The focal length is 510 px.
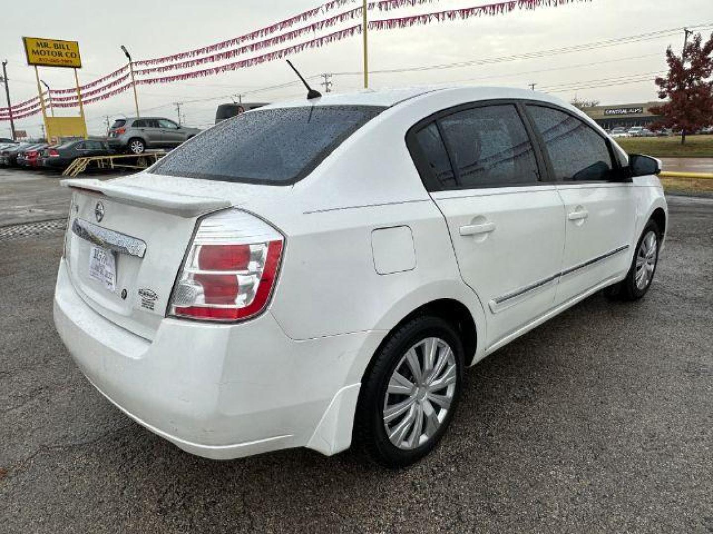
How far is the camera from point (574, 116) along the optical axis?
10.8 feet

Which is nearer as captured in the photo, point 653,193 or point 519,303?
point 519,303

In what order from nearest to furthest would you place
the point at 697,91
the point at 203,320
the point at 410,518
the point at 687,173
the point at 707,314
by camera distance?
the point at 203,320 → the point at 410,518 → the point at 707,314 → the point at 687,173 → the point at 697,91

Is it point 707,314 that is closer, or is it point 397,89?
point 397,89

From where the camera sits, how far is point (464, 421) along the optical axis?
2576 millimetres

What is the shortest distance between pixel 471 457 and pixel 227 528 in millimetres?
1079

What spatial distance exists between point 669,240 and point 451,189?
555 centimetres

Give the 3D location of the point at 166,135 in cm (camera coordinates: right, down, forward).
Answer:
(-866, -602, 2316)

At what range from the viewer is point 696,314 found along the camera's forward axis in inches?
154

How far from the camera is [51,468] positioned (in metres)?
2.25

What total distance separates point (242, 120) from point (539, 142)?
1.67 meters

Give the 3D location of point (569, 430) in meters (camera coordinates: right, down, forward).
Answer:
(1.03, 0.80, 2.46)

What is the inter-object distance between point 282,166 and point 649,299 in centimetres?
364

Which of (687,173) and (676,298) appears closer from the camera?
(676,298)

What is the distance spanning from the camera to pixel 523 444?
2369mm

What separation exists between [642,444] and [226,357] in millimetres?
1959

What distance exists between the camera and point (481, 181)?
241cm

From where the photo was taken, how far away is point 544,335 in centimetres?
361

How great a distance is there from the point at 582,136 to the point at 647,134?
2973 inches

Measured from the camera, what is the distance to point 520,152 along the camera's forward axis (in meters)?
2.72

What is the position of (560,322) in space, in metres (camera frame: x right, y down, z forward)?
(1.55, 0.42, 3.85)

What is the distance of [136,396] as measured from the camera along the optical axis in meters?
1.76

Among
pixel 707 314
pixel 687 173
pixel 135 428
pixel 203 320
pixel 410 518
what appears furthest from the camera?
pixel 687 173
